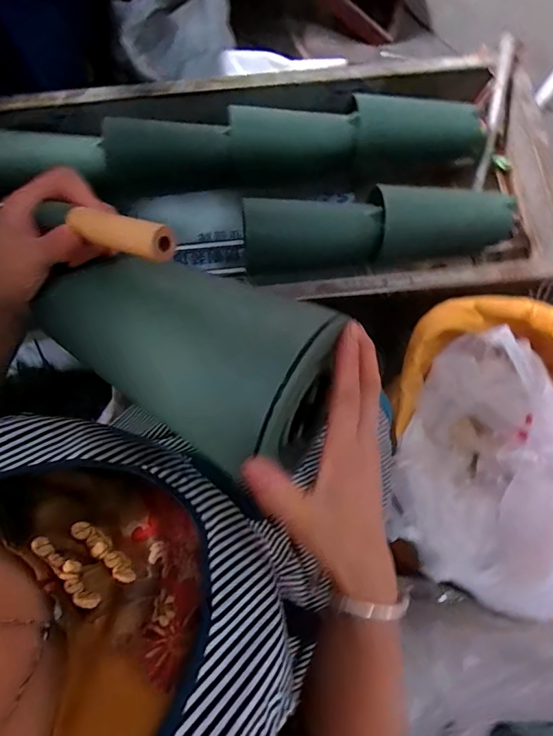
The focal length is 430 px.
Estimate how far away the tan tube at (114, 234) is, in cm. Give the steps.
Edges: (65, 221), (175, 246)
Physical span ~ 7.4 cm
Apparent span = sqrt((175 - 65)**2 + (246 - 221)**2) = 113 px
Distance from the camera = focal length * physical span / apparent span = 430 * 7.4 / 113 = 28.2 cm
